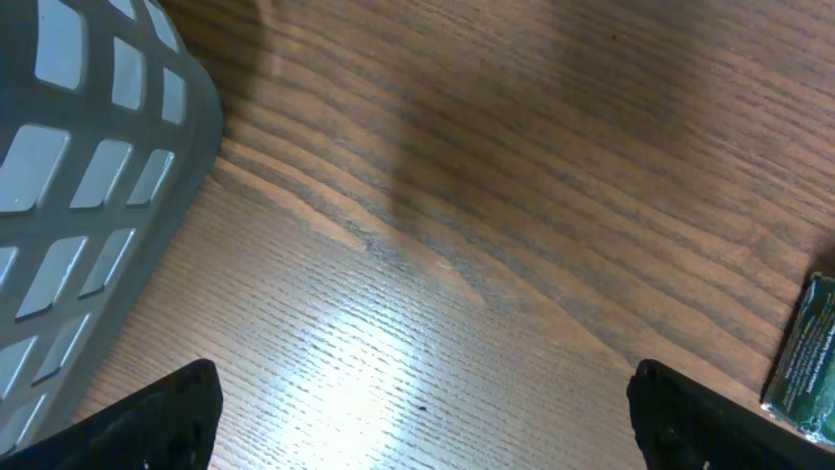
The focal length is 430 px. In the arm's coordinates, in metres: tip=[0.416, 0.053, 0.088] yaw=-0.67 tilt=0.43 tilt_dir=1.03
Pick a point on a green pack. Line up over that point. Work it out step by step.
Green pack: pixel (799, 402)
Where the gripper would land: (431, 304)
Offset right in the picture ≈ 0.150 m
Offset up in the picture ≈ -0.034 m
Picture right, in the arm's axes = (cos(yaw), sin(yaw)) = (cos(-0.67), sin(-0.67)) = (0.784, -0.621)
Picture up, in the arm's axes = (-sin(yaw), cos(yaw)) = (0.621, 0.784)
Move = offset right × picture right + offset up × picture up = 0.150 × (0.784, -0.621) + (-0.034) × (0.621, 0.784) = (0.096, -0.120) m
New position = tip + move = (0.416, 0.053) + (0.096, -0.120) = (0.512, -0.067) m
Distance to move = √(0.096² + (-0.120)²) = 0.154 m
Lined up before moving (within 0.02 m)? 0.154 ≥ 0.02, so no
